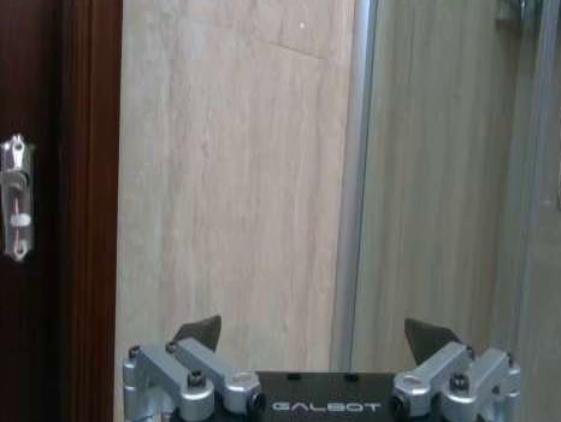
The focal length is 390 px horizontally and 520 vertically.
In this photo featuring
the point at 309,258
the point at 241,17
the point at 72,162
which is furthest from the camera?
the point at 309,258

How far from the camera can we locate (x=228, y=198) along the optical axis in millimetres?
686

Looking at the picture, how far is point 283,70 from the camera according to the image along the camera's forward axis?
0.734 m

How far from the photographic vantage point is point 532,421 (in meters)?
0.587

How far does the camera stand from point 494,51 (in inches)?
24.78

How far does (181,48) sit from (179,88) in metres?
0.046

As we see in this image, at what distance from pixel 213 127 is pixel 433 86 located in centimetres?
40.4

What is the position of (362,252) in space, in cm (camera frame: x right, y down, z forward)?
(17.7, 6.6, 83.8)

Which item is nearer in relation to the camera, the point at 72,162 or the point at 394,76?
the point at 72,162

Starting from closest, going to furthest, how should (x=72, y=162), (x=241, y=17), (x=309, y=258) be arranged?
(x=72, y=162) < (x=241, y=17) < (x=309, y=258)

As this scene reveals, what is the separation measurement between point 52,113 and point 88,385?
29.6 cm

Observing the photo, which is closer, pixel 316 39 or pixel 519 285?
pixel 519 285

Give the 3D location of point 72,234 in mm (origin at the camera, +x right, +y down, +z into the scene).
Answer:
(-283, 24, 547)

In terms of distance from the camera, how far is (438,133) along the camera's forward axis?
27.78 inches

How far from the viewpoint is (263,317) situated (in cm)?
75.4

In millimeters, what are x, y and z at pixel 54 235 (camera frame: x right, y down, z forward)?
(-328, 27, 583)

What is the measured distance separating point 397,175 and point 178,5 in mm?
463

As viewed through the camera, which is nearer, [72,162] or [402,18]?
[72,162]

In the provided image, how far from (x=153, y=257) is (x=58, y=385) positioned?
186 millimetres

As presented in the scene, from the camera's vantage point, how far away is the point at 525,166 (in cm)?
59.1

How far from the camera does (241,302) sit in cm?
72.1

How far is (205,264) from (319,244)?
0.260 meters

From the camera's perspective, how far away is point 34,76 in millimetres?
571
